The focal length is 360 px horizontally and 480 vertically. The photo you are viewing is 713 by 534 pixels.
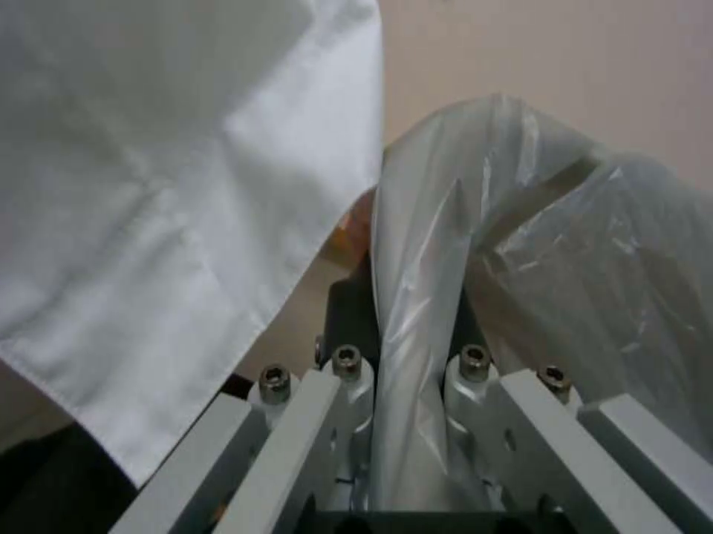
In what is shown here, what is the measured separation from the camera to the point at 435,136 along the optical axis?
0.111 m

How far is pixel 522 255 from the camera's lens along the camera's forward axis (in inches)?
5.38

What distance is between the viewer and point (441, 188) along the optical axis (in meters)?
0.106

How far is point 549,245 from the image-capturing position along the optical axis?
136mm

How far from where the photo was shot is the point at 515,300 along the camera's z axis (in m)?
0.145

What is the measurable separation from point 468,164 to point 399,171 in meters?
0.021

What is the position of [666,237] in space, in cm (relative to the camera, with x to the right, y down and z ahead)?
(11.4, -0.9, 13.1)

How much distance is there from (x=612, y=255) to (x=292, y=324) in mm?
269

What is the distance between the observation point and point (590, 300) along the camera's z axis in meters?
0.145

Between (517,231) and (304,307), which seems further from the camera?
(304,307)

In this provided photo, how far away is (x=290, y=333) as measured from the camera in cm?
35.0

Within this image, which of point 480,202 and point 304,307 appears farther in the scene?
point 304,307

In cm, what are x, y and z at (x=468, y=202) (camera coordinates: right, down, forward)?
(3.3, -1.5, 10.9)

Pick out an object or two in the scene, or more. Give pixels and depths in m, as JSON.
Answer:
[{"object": "bag", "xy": [595, 245], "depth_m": 0.135}]

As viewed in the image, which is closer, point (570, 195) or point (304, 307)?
point (570, 195)

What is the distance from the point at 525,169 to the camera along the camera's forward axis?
0.112 meters
